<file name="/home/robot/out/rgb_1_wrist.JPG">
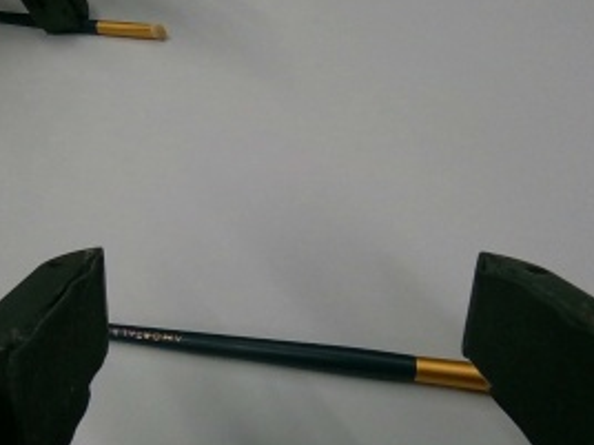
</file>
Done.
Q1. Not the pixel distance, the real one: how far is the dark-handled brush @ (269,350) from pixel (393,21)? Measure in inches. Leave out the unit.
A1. 8.8

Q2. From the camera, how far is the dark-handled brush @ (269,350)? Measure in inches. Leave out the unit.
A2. 6.0

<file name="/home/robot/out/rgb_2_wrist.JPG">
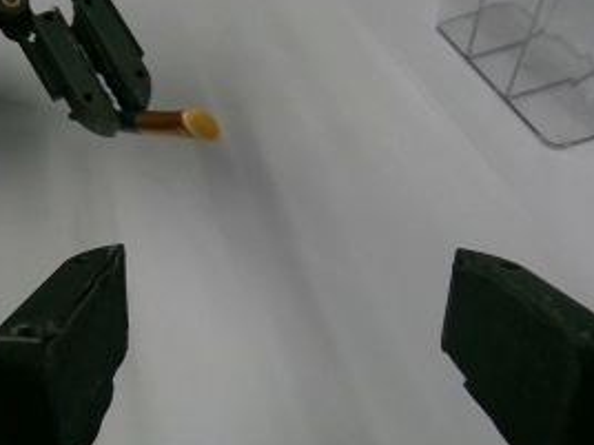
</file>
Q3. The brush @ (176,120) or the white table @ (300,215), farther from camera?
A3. white table

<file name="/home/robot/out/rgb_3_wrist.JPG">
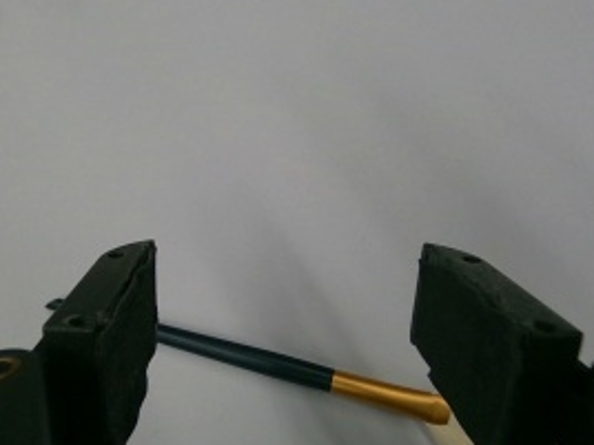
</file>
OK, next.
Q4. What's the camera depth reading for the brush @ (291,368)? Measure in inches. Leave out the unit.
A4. 6.2

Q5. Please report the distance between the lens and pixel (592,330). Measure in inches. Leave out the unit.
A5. 6.3

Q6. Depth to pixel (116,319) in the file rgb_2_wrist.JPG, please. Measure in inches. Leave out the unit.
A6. 3.4

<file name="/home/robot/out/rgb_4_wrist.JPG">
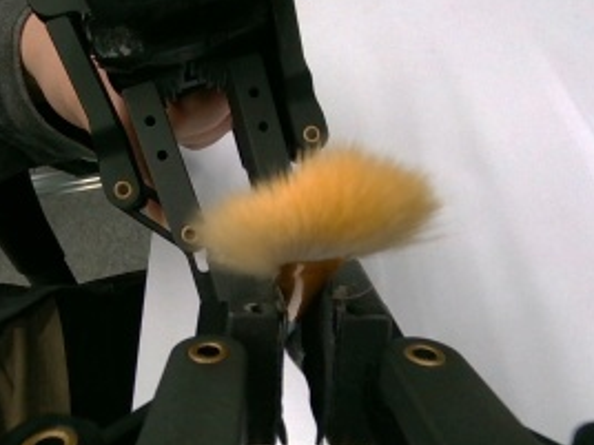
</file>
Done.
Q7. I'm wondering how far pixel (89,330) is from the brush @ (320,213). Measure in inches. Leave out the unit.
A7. 14.9

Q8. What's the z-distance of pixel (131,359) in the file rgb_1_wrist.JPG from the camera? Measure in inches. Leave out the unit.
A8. 6.0

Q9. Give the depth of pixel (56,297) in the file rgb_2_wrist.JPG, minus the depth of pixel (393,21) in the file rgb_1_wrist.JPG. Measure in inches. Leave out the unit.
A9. -8.8

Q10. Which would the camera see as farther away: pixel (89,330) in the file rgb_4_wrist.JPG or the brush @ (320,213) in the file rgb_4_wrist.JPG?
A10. pixel (89,330) in the file rgb_4_wrist.JPG

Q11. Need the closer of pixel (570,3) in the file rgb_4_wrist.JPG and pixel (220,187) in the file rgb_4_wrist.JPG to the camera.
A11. pixel (220,187) in the file rgb_4_wrist.JPG

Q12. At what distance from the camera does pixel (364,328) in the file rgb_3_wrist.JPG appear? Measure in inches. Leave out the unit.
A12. 6.5

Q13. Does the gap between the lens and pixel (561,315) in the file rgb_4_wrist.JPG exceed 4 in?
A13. Yes

